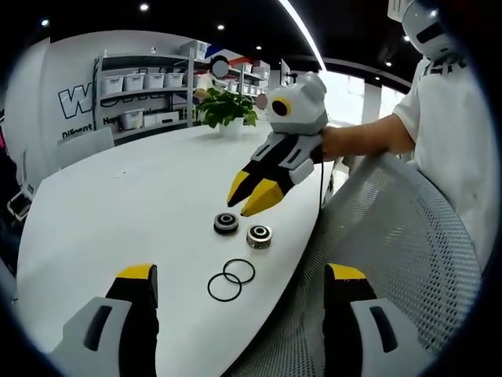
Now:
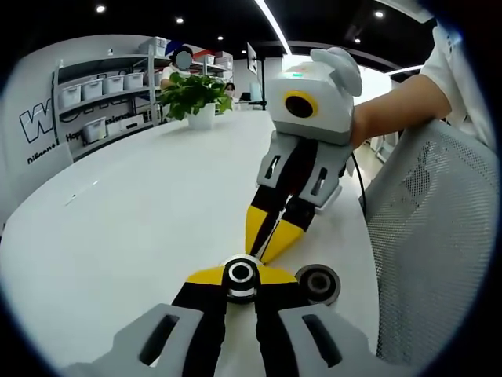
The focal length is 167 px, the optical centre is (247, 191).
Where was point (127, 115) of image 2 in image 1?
[163, 110]
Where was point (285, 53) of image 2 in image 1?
[320, 68]
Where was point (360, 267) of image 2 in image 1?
[295, 238]
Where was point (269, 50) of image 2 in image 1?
[305, 64]
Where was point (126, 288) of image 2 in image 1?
[165, 222]
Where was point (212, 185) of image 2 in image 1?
[226, 181]
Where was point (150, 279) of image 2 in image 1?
[180, 219]
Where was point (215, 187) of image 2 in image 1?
[227, 182]
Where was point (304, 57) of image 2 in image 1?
[338, 75]
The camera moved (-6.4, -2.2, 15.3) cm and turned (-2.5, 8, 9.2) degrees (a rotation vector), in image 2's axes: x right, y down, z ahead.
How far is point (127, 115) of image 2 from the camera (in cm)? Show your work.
In image 1: (163, 110)
Lens distortion: too large to triangulate
Depth by eye ≈ 197.0 cm
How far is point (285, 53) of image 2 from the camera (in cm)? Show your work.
In image 1: (320, 68)
Lens distortion: too large to triangulate
Depth by eye ≈ 394.7 cm
